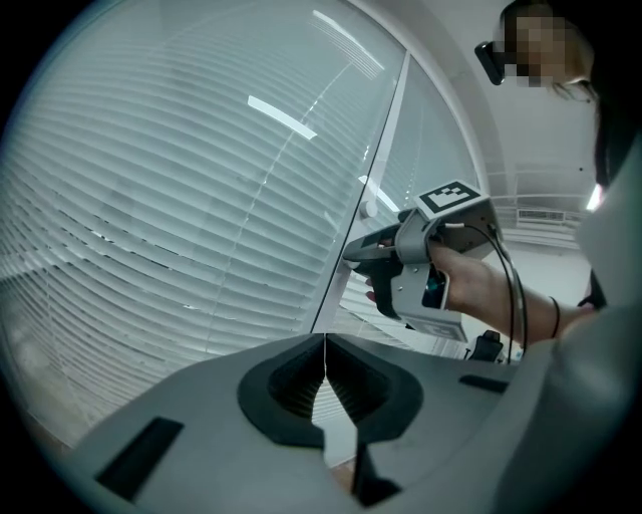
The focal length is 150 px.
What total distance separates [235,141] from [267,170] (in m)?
0.066

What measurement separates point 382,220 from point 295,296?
0.251m

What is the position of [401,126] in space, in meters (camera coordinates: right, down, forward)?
(0.243, -0.396, 0.341)

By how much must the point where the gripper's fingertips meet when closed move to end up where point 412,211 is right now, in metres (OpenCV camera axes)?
(0.083, -0.100, 0.025)

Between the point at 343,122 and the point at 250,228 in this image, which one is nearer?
the point at 250,228

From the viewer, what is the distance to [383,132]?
0.260m

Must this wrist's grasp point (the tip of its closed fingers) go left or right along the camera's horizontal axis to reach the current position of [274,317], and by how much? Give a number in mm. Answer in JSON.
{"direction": "left", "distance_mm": 84}

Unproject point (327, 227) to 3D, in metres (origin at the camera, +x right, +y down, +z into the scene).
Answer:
(0.011, -0.052, 0.257)

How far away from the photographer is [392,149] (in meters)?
0.326

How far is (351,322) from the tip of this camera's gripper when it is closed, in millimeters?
223

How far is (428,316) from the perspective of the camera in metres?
0.090

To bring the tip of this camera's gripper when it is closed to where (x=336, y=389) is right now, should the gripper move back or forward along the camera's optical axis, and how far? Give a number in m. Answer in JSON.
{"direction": "back", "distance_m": 0.021}

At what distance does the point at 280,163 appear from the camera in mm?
207

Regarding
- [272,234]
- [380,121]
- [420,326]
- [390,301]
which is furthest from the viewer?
[380,121]

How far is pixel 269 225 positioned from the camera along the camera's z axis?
0.699 feet

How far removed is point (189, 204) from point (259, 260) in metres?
0.125

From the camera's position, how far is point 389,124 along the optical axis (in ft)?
0.874

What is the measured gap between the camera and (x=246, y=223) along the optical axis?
0.198 metres

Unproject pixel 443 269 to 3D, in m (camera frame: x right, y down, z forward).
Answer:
(0.105, 0.010, 0.109)

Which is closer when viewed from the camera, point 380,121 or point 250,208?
point 250,208

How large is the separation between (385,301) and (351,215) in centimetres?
15.3

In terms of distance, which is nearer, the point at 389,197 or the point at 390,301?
the point at 390,301

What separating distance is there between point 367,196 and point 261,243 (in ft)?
0.643

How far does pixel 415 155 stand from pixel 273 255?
520mm

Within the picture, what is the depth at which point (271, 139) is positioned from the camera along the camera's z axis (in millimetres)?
193

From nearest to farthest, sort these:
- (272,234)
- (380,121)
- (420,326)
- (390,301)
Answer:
(420,326) → (390,301) → (272,234) → (380,121)

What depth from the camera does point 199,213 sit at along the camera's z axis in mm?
164
